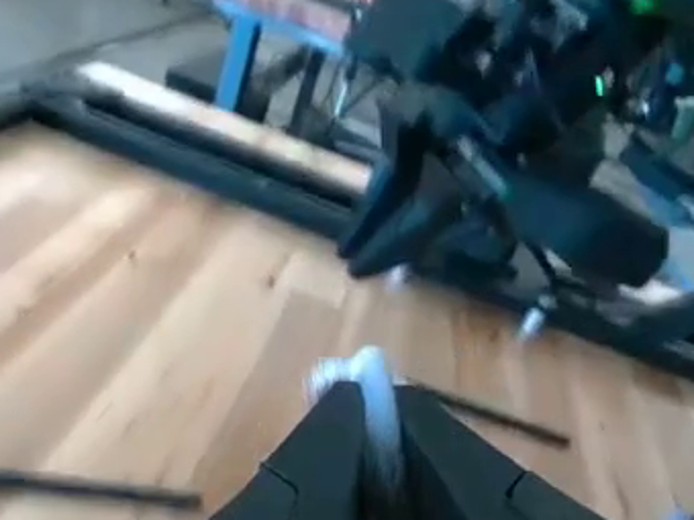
Which would the camera see as farther away: the spot at 205,335 or the spot at 501,380?
spot at 501,380
Checking: how far is the spot at 50,237 from the spot at 174,298, in centimeters? Digits only.
8.6
Camera distance of the spot at 282,156, in centimeters? Digits only.
57.5
What's the distance to the spot at 174,298 from the camera position, in centimeters? Digits only.
38.1
The spot at 50,237 or the spot at 258,492, which one's closer?
spot at 258,492
Tell me the distance from the camera to the spot at 617,414. Measure in centimeters. Digits only.
43.7
How far is the spot at 501,380 located from the spot at 205,335, in centimeters? Digits only.
19.2
Between the spot at 258,492 and the spot at 282,156, how far is it, in centimeters? Digits only.
52.4
